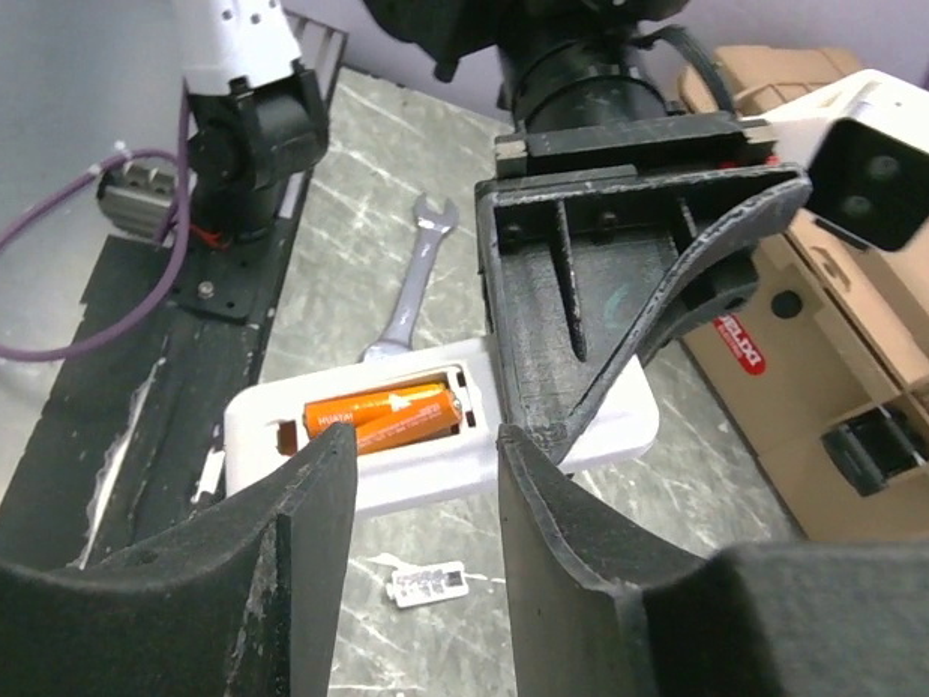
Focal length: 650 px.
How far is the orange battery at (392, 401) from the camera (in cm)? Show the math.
Actual size ≈ 4.3 cm
Endpoints: (304, 422), (445, 389)
Size in pixels = √((445 − 304)² + (422 − 389)²) = 145 px
Distance from the camera = focal length × actual size / size in pixels = 650 × 4.3 / 145 = 19.3 cm
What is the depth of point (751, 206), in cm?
19.2
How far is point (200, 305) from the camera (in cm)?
48.7
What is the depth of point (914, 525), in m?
0.494
